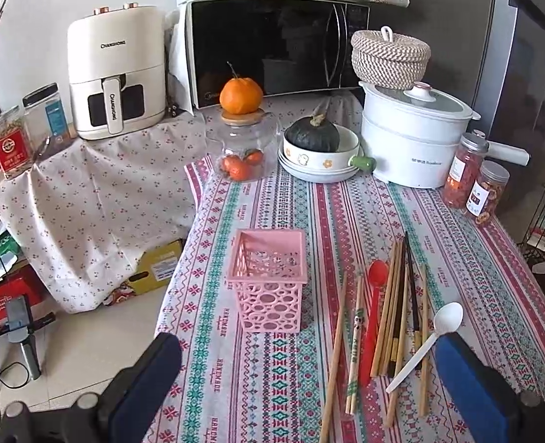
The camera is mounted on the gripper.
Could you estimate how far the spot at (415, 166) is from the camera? Approximately 521 millimeters.
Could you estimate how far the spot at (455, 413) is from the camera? Approximately 232 millimeters.
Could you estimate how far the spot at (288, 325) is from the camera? Approximately 330 millimeters.
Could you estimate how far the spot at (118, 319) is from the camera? Approximately 700 millimeters.
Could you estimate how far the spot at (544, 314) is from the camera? Approximately 299 millimeters.
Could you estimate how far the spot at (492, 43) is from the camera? Approximately 489 millimeters.
